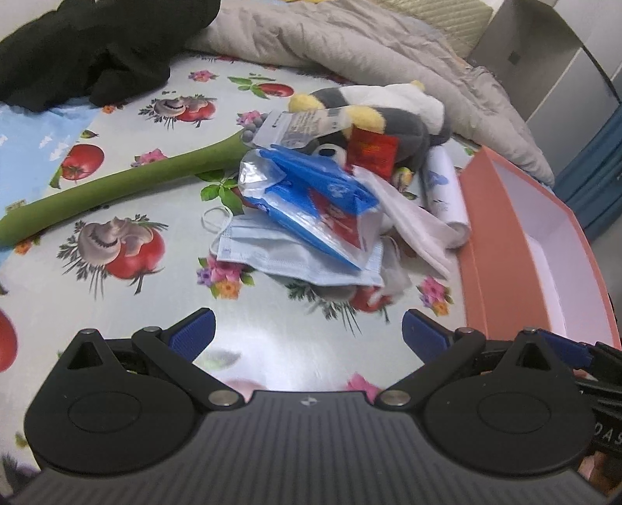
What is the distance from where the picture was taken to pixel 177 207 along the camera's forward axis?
0.303m

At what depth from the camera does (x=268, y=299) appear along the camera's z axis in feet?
0.907

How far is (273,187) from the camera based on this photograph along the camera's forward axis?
293 mm

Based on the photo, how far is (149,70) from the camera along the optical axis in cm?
36.8

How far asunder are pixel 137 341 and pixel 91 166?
1.109 feet

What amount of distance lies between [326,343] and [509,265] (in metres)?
0.236

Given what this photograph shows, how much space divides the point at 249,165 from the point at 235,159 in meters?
0.056

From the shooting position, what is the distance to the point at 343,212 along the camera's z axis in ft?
0.916

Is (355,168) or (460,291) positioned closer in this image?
(355,168)

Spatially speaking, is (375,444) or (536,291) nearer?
(375,444)

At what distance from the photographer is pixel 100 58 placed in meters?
0.303

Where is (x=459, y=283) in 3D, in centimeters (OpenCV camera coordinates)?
(21.2, 5.5, 37.3)

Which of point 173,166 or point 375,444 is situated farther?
point 173,166

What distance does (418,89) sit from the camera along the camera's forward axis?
44.0 centimetres

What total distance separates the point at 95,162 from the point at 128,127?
0.083 metres

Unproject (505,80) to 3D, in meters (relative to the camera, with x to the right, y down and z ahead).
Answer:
(1.490, -1.254, 1.577)

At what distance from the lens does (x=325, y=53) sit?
53.4 cm
